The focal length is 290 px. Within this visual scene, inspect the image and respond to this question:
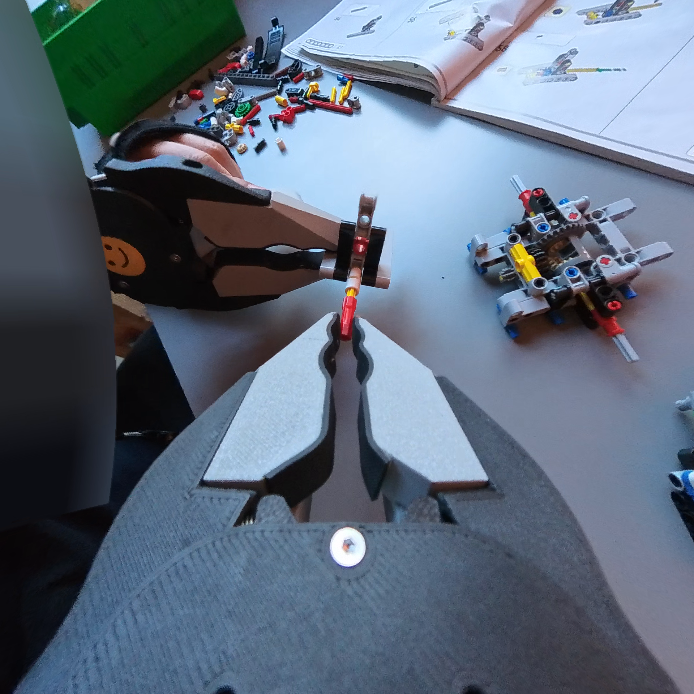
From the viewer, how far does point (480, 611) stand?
0.043 meters

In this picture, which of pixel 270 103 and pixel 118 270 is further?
pixel 270 103

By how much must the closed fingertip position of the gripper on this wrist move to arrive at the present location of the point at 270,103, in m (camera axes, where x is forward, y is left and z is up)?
(0.197, 0.092, 0.279)

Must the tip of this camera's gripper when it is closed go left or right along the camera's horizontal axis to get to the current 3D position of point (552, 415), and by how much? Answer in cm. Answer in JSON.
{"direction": "right", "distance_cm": 11.1}

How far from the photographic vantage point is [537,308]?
0.162m

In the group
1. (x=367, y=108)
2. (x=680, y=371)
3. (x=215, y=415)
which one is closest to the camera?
(x=215, y=415)

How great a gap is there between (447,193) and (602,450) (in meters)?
0.197

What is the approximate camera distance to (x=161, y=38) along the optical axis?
394mm

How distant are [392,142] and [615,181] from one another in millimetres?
173

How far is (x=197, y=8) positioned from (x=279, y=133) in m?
0.258

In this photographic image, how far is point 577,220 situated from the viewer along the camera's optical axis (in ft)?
0.535

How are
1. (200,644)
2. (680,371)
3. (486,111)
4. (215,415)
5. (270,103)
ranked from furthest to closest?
(270,103), (486,111), (680,371), (215,415), (200,644)

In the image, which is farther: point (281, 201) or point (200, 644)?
point (281, 201)

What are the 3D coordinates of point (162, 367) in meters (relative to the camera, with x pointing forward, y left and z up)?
(0.384, 0.243, -0.027)

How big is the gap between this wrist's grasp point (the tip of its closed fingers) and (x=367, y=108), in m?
0.268

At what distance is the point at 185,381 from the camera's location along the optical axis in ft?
0.785

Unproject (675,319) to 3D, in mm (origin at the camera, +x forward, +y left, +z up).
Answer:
(155, -175, 15)

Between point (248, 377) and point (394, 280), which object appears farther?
point (394, 280)

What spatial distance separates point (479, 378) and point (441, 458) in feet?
0.392

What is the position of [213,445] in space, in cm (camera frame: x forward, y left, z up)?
(7.2, 3.3, -2.4)

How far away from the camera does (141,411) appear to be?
33.4 centimetres

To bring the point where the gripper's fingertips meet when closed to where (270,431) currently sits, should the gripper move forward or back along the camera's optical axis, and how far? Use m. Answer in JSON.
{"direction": "back", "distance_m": 0.077}

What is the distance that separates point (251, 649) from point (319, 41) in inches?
20.43

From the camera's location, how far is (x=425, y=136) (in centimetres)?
25.6

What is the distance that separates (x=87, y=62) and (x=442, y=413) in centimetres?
60.8

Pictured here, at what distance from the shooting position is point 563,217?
0.167 meters

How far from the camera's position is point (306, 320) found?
0.226 meters
